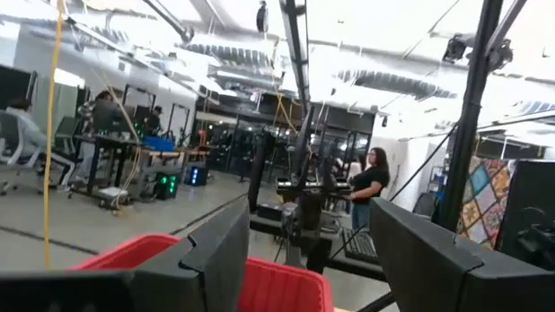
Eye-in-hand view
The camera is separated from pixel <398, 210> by 9 centimeters.
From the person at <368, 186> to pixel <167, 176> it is 328 centimeters.
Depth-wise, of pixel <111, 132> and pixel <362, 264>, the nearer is pixel <362, 264>.
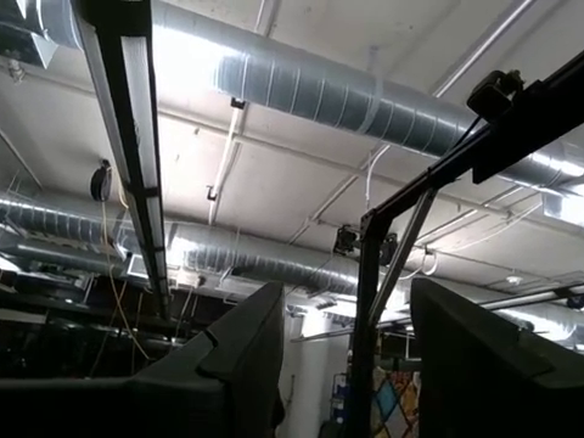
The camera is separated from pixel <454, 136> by 194 centimeters.
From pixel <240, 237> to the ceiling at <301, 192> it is 140 centimeters.
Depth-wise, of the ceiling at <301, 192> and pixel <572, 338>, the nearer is the ceiling at <301, 192>.
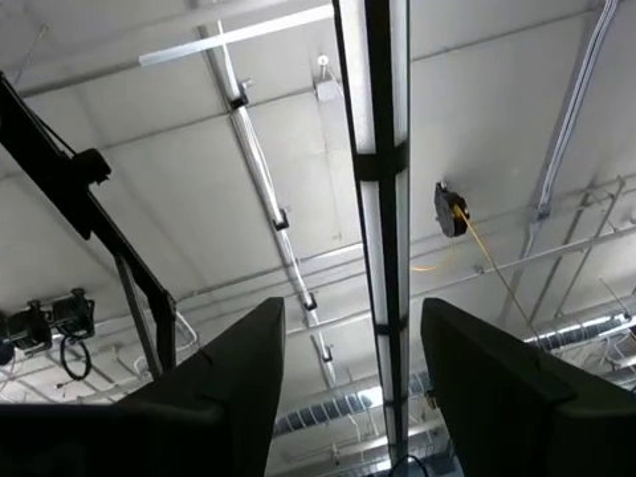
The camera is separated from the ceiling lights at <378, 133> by 140 centimeters.
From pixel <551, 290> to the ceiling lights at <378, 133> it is 352 centimeters.
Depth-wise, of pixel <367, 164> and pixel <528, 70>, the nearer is pixel <367, 164>.
